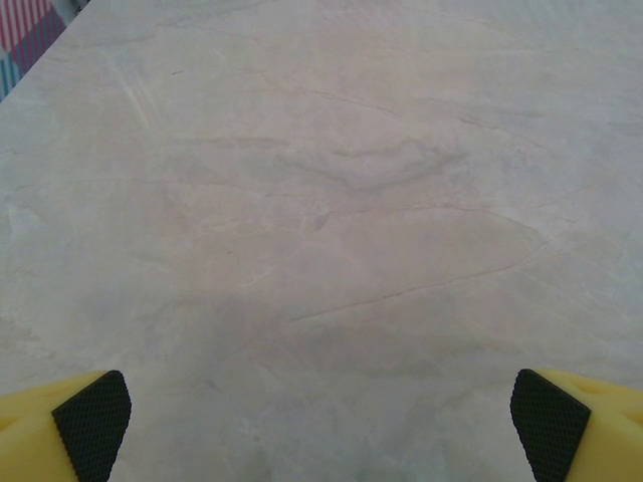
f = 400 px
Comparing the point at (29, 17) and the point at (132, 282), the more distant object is the point at (29, 17).
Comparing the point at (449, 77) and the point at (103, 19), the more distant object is the point at (103, 19).
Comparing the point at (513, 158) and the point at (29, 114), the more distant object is the point at (29, 114).
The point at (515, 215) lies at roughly 0.18m from the camera.
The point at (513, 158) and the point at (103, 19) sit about 0.36m from each other.
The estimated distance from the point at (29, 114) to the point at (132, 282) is 0.18m.
